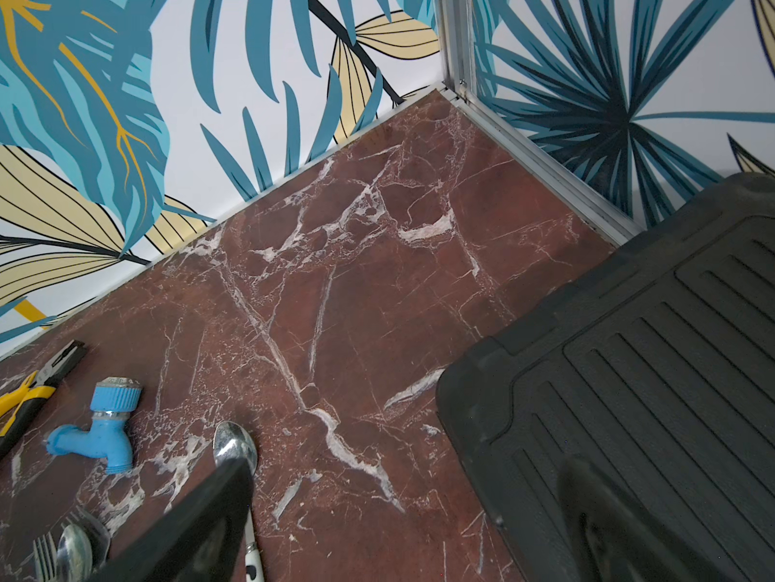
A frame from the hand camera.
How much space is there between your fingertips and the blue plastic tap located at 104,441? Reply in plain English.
From the fingertips, the distance to the blue plastic tap located at 104,441 comes to 37.6 cm.
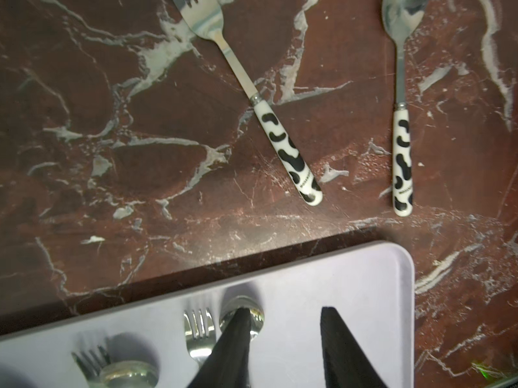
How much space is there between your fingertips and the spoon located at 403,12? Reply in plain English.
From the fingertips, the distance to the spoon located at 403,12 comes to 19.5 cm.
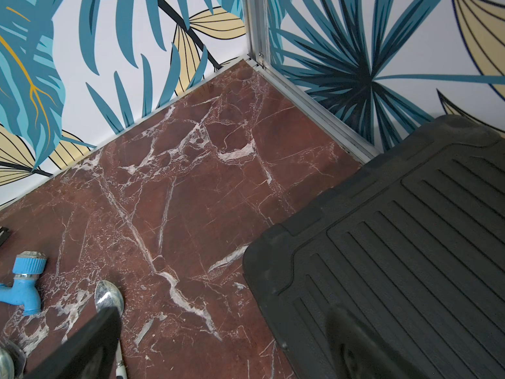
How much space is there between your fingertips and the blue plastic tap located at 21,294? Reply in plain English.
From the fingertips, the distance to the blue plastic tap located at 21,294 comes to 37.9 cm.
